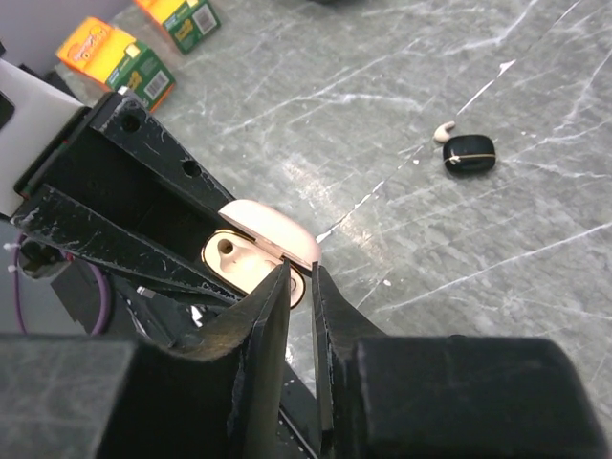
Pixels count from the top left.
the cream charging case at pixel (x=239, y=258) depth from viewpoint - 18.2 cm
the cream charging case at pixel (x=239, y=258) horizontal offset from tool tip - 3.0 cm left
